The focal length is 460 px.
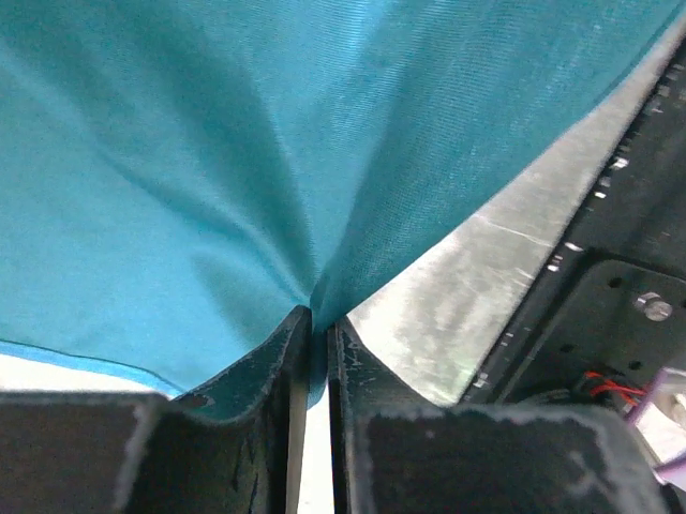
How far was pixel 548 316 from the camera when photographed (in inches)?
8.82

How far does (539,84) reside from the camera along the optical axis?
0.17 m

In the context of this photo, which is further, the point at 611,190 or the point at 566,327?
the point at 566,327

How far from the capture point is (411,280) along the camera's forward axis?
0.21 m

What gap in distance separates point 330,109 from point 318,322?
0.09 m

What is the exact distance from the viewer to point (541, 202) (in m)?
0.20

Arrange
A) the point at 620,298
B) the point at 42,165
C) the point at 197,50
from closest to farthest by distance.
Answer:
the point at 197,50 < the point at 42,165 < the point at 620,298

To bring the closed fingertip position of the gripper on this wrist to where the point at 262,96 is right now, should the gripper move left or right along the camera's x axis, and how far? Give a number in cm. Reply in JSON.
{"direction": "left", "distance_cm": 2.2}

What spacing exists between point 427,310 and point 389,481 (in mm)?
197

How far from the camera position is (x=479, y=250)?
208mm

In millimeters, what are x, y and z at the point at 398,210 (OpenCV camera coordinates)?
(21, -18, 180)

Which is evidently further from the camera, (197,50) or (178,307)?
(178,307)

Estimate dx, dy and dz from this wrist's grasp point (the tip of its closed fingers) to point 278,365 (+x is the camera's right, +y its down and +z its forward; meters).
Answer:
(-0.005, 0.004, -0.056)

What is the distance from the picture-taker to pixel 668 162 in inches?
7.37

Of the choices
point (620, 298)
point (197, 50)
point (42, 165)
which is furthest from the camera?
point (620, 298)

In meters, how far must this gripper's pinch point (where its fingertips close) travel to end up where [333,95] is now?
0.08

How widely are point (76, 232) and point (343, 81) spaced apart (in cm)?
13.2

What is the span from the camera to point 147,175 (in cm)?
18.6

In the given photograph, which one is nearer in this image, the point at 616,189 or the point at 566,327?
the point at 616,189

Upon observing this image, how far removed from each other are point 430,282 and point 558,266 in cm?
5.9

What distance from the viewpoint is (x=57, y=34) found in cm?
15.8

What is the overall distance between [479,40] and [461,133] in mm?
32

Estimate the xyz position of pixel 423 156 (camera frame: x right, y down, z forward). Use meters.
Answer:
(0.031, -0.038, 0.178)

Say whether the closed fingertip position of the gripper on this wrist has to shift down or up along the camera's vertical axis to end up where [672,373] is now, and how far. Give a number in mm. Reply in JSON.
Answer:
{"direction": "down", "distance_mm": 43}

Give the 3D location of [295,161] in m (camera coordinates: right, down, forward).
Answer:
(-0.019, -0.038, 0.183)

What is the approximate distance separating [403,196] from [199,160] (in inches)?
3.20

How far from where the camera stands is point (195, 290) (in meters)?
0.21
